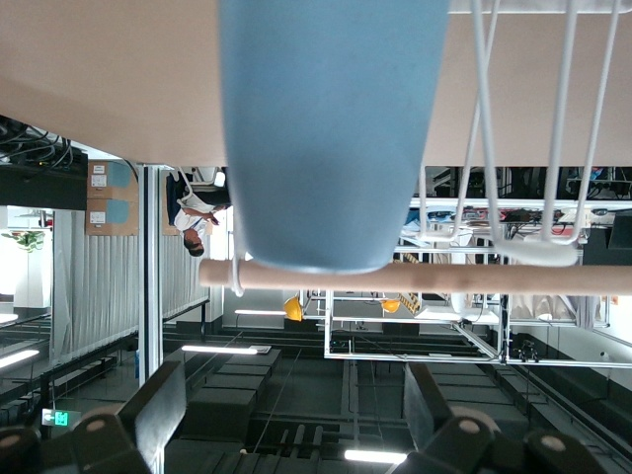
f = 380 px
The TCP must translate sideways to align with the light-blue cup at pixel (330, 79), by 1.4 centimetres to the right.
